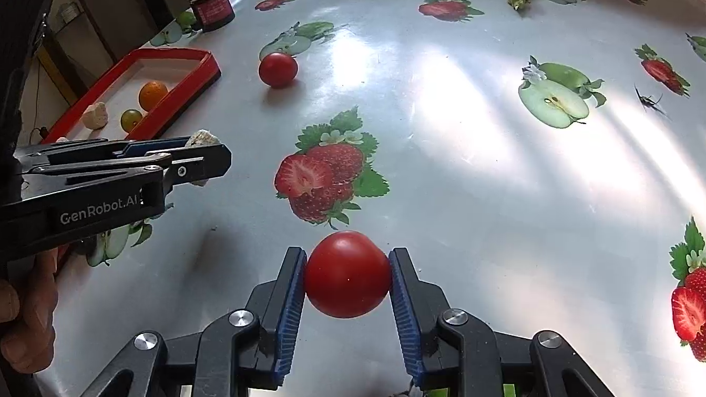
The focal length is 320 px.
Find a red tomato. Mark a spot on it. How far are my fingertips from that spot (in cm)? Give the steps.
Where the fingertips would meet: pixel (347, 262), depth ≈ 12.9 cm
Red tomato: pixel (346, 272), depth ≈ 10.6 cm
Ahead = object depth - fingertip depth = 10.6 - 12.9 = -2.3 cm
Right of the fingertips ≈ 0.0 cm
Down from the fingertips ≈ -0.3 cm
Total distance = √(ahead² + right² + down²) = √((-2.3)² + 0.0² + (-0.3)²) = 2.3 cm
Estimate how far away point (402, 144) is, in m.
0.209
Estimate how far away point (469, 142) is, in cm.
20.0
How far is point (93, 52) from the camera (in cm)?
150.2
